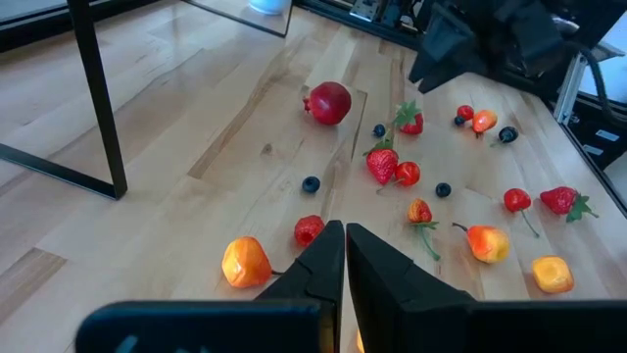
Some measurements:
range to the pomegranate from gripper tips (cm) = 27
